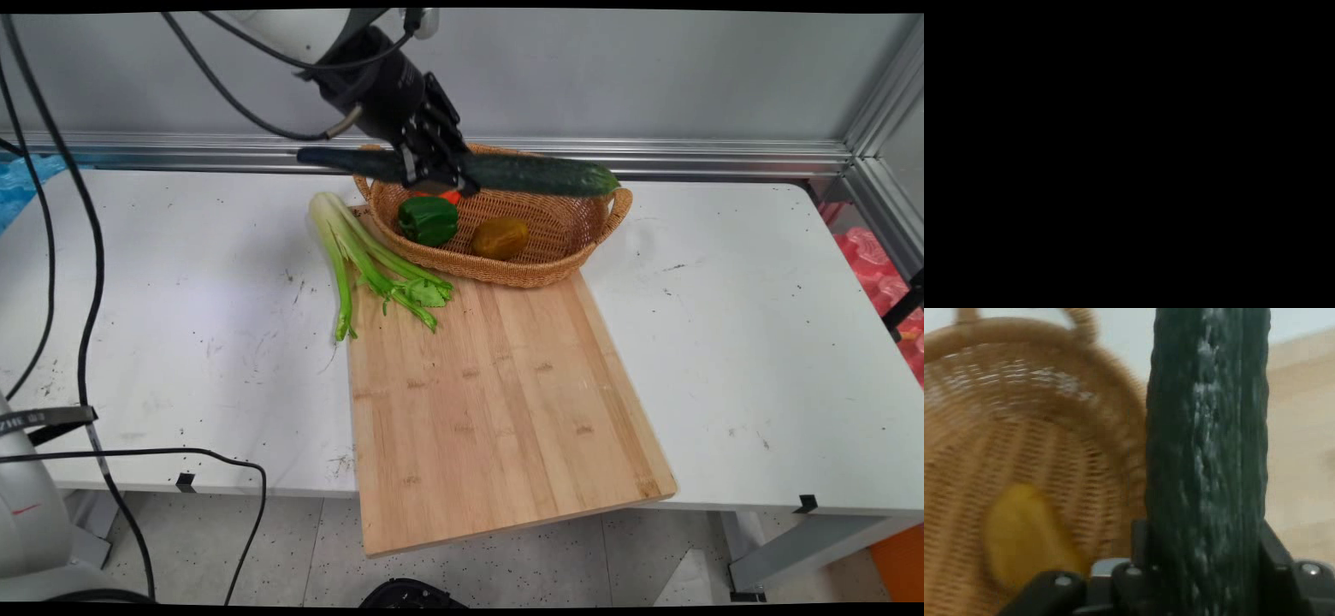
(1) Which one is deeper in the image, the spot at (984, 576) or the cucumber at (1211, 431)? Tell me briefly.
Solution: It's the spot at (984, 576).
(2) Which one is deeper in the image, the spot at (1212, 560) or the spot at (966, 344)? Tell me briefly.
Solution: It's the spot at (966, 344).
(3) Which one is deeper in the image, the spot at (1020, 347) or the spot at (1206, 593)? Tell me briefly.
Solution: It's the spot at (1020, 347).
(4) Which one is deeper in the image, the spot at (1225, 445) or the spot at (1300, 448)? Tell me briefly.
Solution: It's the spot at (1300, 448).
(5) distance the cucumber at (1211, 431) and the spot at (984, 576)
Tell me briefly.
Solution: 33.0 cm
